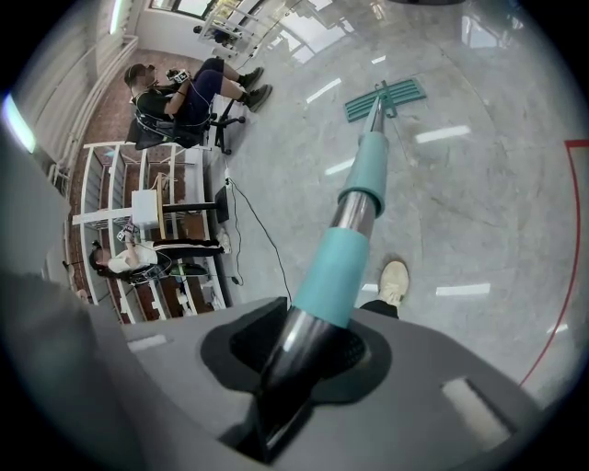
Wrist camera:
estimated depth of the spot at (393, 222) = 43.6 centimetres.
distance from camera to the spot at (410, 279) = 41.5 centimetres.
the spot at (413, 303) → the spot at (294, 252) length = 62.0 centimetres.
